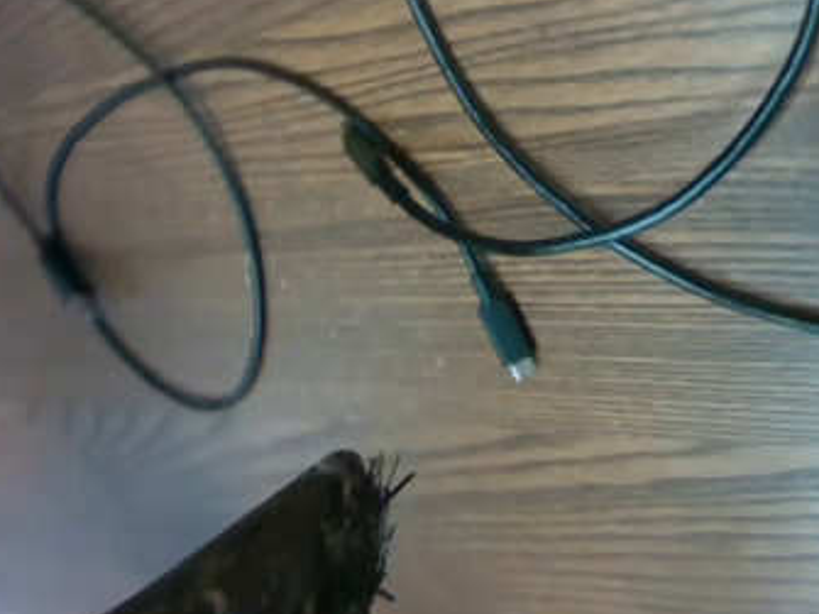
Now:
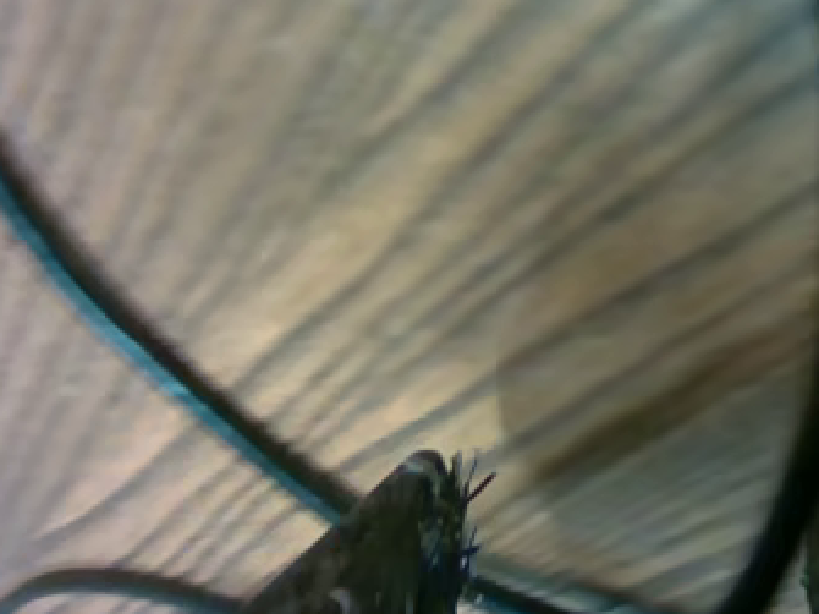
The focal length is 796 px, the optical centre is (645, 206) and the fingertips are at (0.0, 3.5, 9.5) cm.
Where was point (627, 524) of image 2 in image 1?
[608, 167]
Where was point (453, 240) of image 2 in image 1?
[604, 8]
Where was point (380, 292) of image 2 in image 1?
[554, 12]
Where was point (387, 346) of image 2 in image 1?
[543, 38]
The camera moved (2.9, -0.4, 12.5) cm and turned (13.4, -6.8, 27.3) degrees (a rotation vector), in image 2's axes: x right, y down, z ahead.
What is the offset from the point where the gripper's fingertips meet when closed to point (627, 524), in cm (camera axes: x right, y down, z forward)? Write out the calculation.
Match in image 1: (608, 167)
Lens distortion: small
Without the rotation = (608, 167) rotated by (-13.4, 6.8, -27.3) degrees = (730, 347)
Disparity in y = 347 − 524 = -177 px
Pixels from centre = 347 − 206 = 141 px
Depth = (focal length × move down − pixels from centre × move ahead) / disparity = (796 × (-0.4) − 141 × 12.5) / (-177) = (-318.4 − 1762.5) / (-177) = -2080.9 / (-177) = 11.8 cm
Right of the camera = (x − centre x) × depth / focal length = (627 − 645) × 11.8 / 796 = -0.3 cm
Down from the camera = (y − centre y) × depth / focal length = (524 − 206) × 11.8 / 796 = 4.7 cm
Offset = (right, down, depth) − fingertips = (-0.3, 4.7, 11.8) − (0.0, 3.5, 9.5) = (-0.3, 1.2, 2.3) cm
If I closed now, would that point be between the fingertips? no
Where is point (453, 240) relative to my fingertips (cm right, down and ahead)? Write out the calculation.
Match in image 1: (604, 8)
Lens distortion: small
Without the rotation = (604, 8) rotated by (-13.4, 6.8, -27.3) degrees = (655, 209)
Disparity in x = 655 − 453 = 202 px
Pixels from centre = 655 − 645 = 10 px
Depth = (focal length × move right − pixels from centre × move ahead) / disparity = (796 × 2.9 − 10 × 12.5) / 202 = (2308.4 − 125) / 202 = 2183.4 / 202 = 10.8 cm
Right of the camera = (x − centre x) × depth / focal length = (453 − 645) × 10.8 / 796 = -2.6 cm
Down from the camera = (y − centre y) × depth / focal length = (240 − 206) × 10.8 / 796 = 0.5 cm
Offset = (right, down, depth) − fingertips = (-2.6, 0.5, 10.8) − (0.0, 3.5, 9.5) = (-2.6, -3.0, 1.3) cm
If I closed now, would that point be between the fingertips? no
